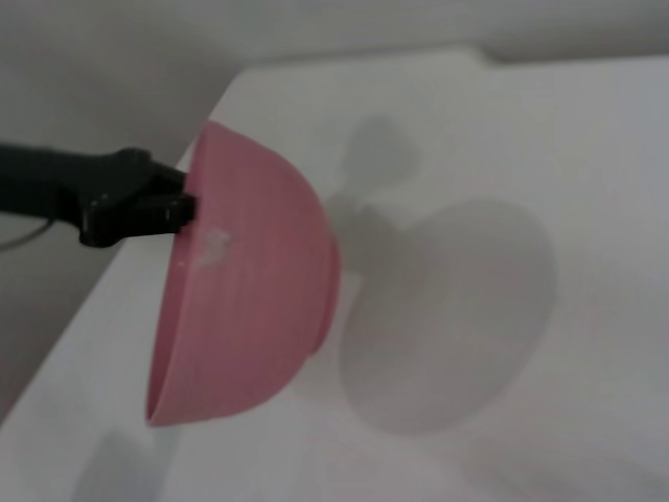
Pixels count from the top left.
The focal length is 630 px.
does the camera sit more than 26 cm from the spot at pixel [452, 397] -> yes
Give the range difference of the spot at pixel [8, 133] relative to the spot at pixel [649, 385]. Use cm. Tell me briefly. -> 61.5 cm behind.
Compute the depth of the spot at pixel [348, 80] in camera coordinates. Use cm. Tell me briefly. -> 61.0 cm from the camera.
